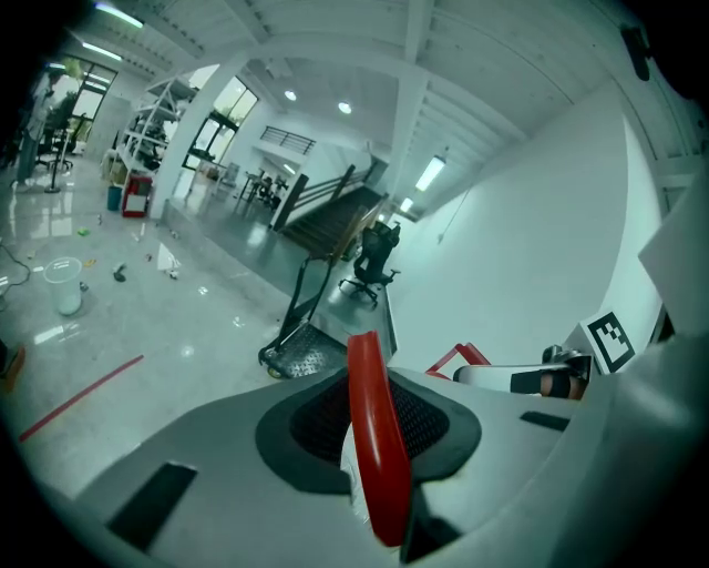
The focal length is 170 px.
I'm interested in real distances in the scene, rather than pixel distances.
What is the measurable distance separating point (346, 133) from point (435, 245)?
700.8 centimetres

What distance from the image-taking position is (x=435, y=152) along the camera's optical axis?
2186mm

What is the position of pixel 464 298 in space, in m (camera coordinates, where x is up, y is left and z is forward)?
(-0.075, -0.714, 1.061)

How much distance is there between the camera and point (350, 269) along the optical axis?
12.491 ft

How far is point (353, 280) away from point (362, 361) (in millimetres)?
3021

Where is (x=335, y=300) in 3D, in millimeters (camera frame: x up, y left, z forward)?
(-141, 305, 1969)

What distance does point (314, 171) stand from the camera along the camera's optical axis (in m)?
3.182

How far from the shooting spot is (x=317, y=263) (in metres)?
2.859

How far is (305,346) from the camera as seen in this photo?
1203 mm

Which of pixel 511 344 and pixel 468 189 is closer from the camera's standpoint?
pixel 511 344

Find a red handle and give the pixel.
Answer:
[377, 444]

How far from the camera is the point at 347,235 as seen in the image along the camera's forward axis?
3071mm

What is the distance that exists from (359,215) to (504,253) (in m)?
2.563

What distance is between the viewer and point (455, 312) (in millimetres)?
1081

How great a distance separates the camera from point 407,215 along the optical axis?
5.123 meters

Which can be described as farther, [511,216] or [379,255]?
[379,255]

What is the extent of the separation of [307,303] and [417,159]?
3310mm

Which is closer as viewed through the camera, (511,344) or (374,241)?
(511,344)
